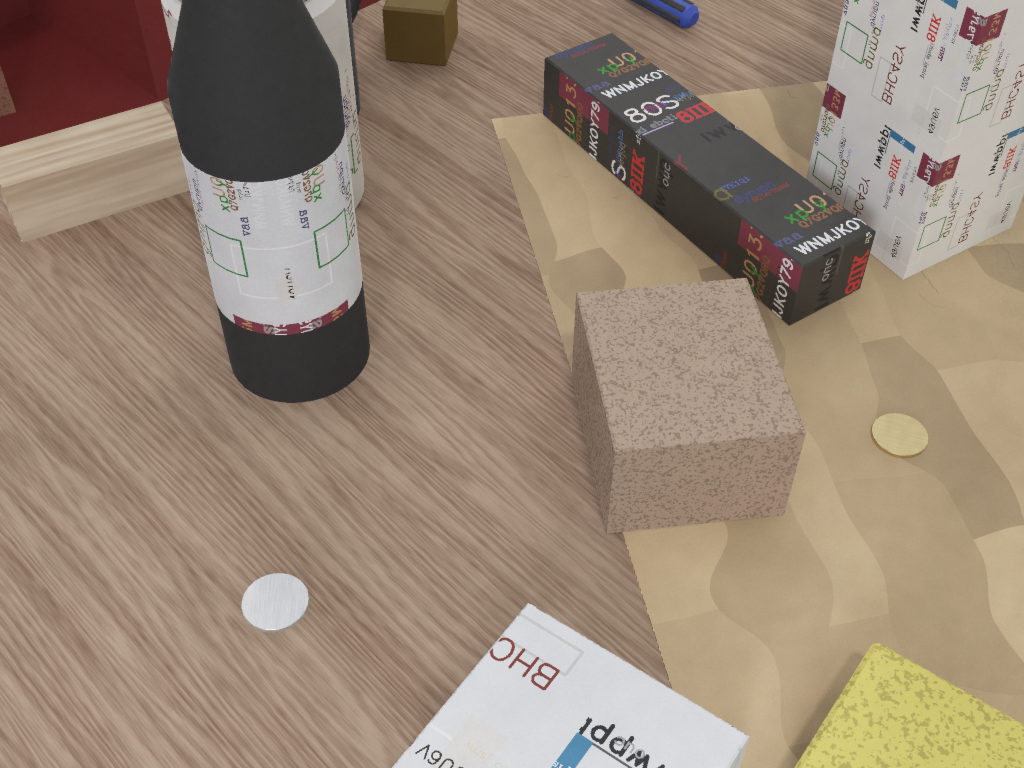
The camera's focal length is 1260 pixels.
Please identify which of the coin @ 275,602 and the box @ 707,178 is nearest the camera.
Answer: the coin
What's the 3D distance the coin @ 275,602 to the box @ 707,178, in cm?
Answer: 26.9 centimetres
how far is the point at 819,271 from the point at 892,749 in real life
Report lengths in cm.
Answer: 21.9 centimetres
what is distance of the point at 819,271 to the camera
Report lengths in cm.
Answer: 53.7 centimetres
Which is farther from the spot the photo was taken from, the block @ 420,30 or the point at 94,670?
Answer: the block @ 420,30
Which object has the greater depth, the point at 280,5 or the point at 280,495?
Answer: the point at 280,495
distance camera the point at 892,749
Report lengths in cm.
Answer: 39.1 centimetres
